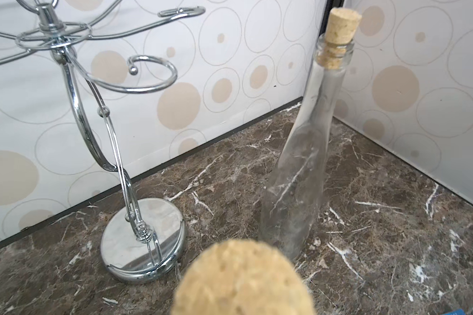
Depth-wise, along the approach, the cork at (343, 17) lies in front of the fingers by 0.132 meters.
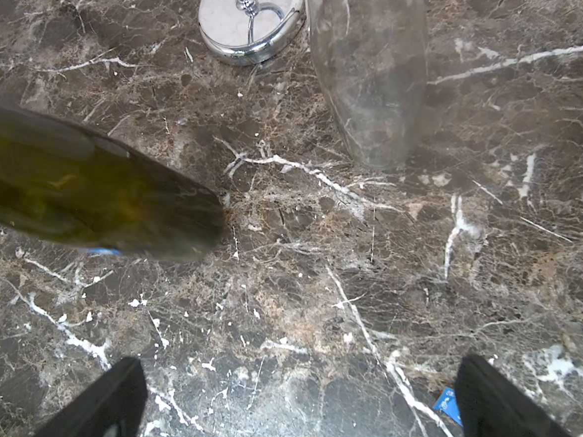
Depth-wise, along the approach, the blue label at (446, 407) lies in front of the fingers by 0.103 meters.
